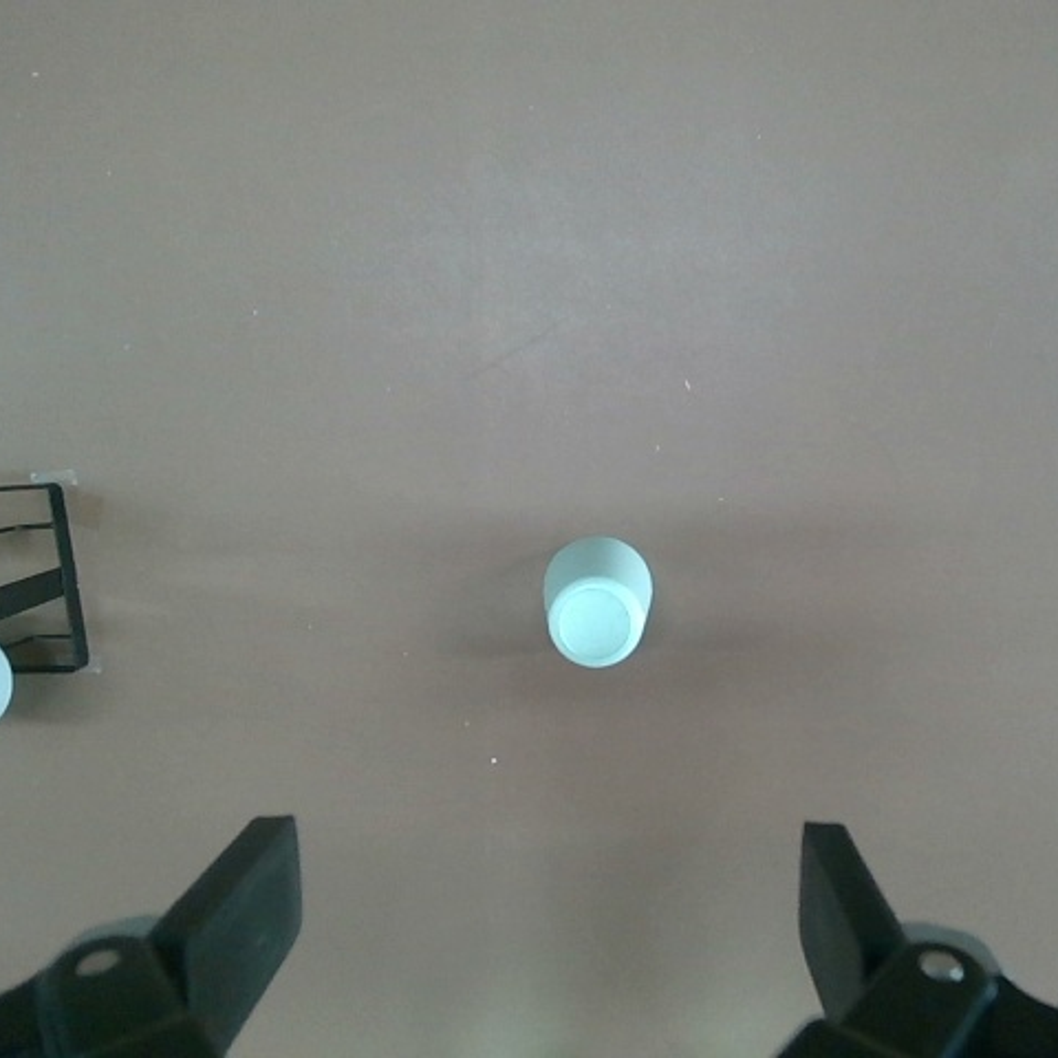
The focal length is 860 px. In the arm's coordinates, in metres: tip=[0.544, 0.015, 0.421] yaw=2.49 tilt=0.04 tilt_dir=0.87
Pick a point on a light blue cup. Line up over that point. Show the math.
Light blue cup: at (598, 585)
Going straight down, the gripper lands at: (595, 526)
Error right in the image ≈ 0.003 m
Error up in the image ≈ -0.023 m
Image right, in the arm's axes = (cos(yaw), sin(yaw)) = (cos(2.49), sin(2.49)) = (-0.795, 0.606)
Image up, in the arm's axes = (-sin(yaw), cos(yaw)) = (-0.606, -0.795)
Move = error right * image right + error up * image up = 0.003 * (-0.795, 0.606) + (-0.023) * (-0.606, -0.795) = (0.012, 0.020) m
Goal = tip + move = (0.544, 0.015) + (0.012, 0.020) = (0.556, 0.035) m
Distance to move = sqrt(0.012^2 + 0.020^2) = 0.023 m
Lined up before the move (within 0.02 m)? 0.023 >= 0.02, so no
